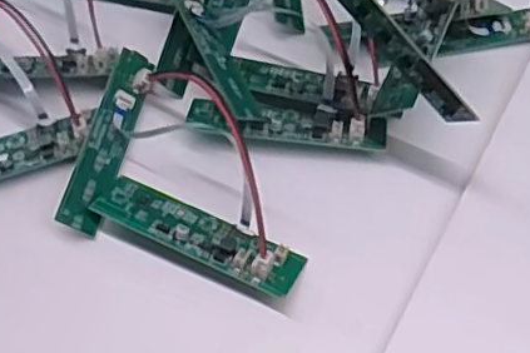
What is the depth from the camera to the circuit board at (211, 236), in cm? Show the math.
Edges: (104, 192), (296, 281)
Real size across the line of sight ≈ 8.0 cm
Size in pixels = sqrt((296 - 104)^2 + (281 - 192)^2) = 212 px
Focal length ≈ 710 px
Distance from the camera = focal length * real size / size in pixels = 710 * 8.0 / 212 = 26.8 cm
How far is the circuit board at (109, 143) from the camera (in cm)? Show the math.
Edges: (138, 53), (74, 230)
Real size across the line of sight ≈ 7.7 cm
Size in pixels = sqrt((138 - 74)^2 + (230 - 53)^2) = 188 px
Distance from the camera = focal length * real size / size in pixels = 710 * 7.7 / 188 = 29.1 cm
